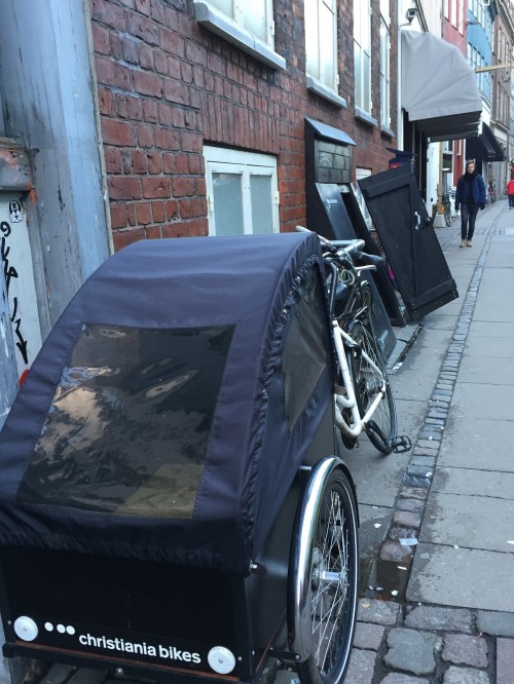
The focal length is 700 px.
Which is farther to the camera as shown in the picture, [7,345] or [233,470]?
[7,345]

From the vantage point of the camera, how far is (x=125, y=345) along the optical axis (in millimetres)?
2120

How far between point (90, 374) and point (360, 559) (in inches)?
66.9

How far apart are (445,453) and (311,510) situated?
2447 millimetres

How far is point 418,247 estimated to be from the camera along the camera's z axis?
25.1ft

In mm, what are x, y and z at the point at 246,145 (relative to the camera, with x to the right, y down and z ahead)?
(-83, -1516, 5426)

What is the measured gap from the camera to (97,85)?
3309 millimetres

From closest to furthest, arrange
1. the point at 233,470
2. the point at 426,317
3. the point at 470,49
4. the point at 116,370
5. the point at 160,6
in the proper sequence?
the point at 233,470, the point at 116,370, the point at 160,6, the point at 426,317, the point at 470,49

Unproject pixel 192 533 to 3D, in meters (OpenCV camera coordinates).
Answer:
(-0.16, 0.47, 1.69)

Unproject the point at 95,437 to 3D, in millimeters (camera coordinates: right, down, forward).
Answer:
(-450, 265, 1933)

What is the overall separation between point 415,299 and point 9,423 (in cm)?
623

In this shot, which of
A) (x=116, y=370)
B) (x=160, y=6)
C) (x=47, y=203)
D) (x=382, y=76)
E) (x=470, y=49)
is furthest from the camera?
(x=470, y=49)

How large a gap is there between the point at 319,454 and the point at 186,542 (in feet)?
3.10

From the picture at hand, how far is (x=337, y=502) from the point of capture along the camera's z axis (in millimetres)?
2474

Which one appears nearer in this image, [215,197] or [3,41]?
[3,41]

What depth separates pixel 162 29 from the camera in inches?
158

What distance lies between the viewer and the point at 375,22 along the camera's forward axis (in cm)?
1095

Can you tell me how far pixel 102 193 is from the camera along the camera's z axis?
3338 mm

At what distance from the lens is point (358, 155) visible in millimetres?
10001

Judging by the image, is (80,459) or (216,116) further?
(216,116)

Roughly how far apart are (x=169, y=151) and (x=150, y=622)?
291cm

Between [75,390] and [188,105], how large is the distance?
2.82 metres

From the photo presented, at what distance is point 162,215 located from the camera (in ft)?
13.2
